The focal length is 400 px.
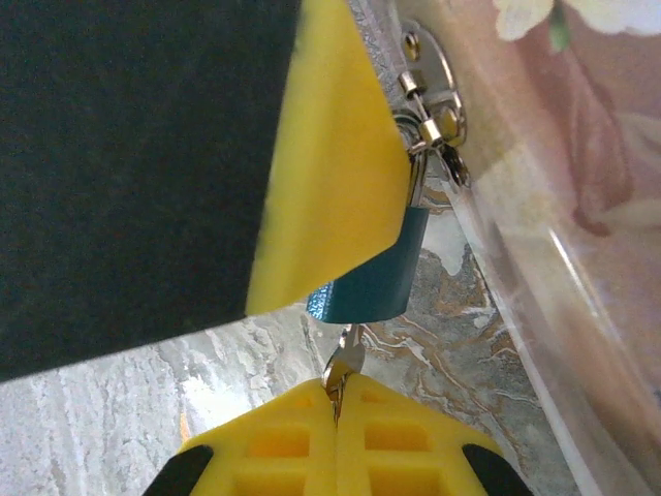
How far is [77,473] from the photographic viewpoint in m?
0.149

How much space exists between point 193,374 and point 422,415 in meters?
0.101

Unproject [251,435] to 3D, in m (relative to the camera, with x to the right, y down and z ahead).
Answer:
(-0.014, 0.032, 0.069)

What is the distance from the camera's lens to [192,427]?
142mm

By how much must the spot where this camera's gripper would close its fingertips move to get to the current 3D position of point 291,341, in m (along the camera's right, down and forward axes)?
(-0.015, -0.003, 0.046)

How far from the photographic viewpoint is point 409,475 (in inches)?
2.31

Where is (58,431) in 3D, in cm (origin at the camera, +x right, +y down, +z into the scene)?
(-10.7, 7.2, 15.6)

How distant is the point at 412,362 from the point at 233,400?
0.208 feet

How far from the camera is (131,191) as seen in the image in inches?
1.37

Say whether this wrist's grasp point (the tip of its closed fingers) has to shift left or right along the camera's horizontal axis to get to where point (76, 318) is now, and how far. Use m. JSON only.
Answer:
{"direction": "left", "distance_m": 0.023}

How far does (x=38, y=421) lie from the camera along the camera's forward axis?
0.160 m

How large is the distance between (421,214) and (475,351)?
5.9 cm

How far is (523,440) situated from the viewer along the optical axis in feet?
0.373

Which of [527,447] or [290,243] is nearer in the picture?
[290,243]

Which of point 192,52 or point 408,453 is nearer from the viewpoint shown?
point 192,52

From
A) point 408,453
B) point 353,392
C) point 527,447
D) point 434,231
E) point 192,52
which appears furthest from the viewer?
point 434,231

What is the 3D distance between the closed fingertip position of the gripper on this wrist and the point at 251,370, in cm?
5.6

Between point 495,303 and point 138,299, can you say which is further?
point 495,303

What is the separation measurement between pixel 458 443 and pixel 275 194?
5.0 centimetres

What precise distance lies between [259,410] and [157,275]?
0.049m

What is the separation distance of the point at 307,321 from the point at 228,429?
0.232 feet

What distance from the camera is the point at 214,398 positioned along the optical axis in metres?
0.142

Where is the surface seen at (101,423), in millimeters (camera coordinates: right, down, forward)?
(-88, 66, 152)

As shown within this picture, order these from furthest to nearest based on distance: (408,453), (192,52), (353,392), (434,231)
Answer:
(434,231)
(353,392)
(408,453)
(192,52)

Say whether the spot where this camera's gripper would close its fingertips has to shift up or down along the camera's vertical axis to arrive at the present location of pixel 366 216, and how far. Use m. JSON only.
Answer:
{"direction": "up", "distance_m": 0.040}

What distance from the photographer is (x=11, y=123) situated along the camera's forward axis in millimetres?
31

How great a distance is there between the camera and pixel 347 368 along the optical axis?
0.309 ft
